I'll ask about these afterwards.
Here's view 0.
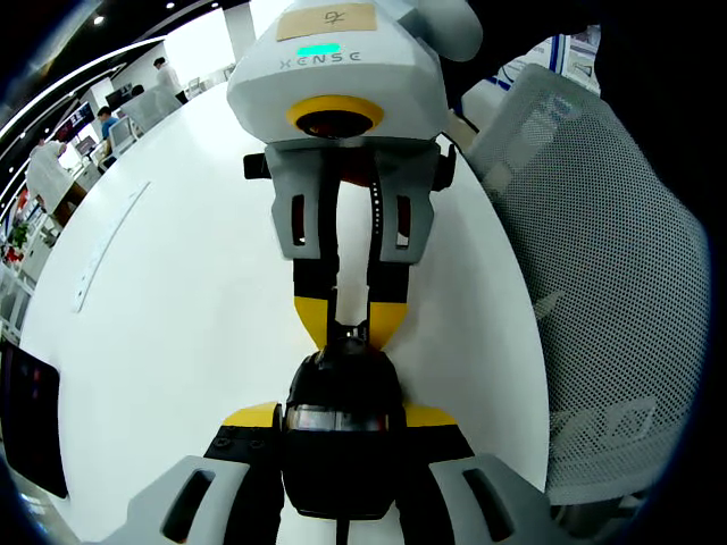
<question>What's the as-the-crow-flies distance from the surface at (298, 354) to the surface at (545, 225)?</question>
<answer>27.5 centimeters.</answer>
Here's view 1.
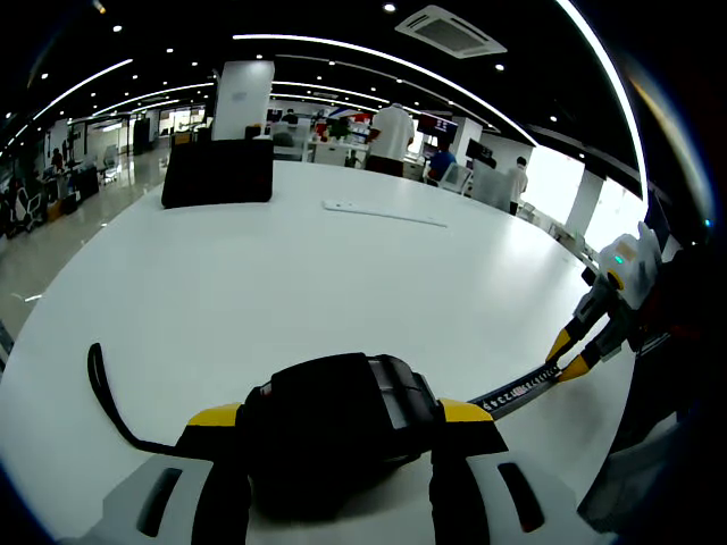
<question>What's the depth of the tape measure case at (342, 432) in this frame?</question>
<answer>6.1 centimeters.</answer>
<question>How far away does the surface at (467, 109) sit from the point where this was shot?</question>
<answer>440.7 centimeters.</answer>
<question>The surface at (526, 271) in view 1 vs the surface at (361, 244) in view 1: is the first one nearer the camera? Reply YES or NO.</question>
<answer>NO.</answer>
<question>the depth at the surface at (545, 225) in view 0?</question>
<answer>19.2 centimeters.</answer>
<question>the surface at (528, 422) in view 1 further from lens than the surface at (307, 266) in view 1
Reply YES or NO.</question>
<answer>NO.</answer>
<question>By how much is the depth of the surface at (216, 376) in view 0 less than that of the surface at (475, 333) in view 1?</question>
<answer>7.1 centimeters.</answer>
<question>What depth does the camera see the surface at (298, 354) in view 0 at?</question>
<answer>16.6 centimeters.</answer>
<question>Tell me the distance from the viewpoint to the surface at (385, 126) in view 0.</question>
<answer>6.7 centimeters.</answer>
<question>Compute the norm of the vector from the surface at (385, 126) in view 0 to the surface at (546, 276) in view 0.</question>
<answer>23.2 centimeters.</answer>
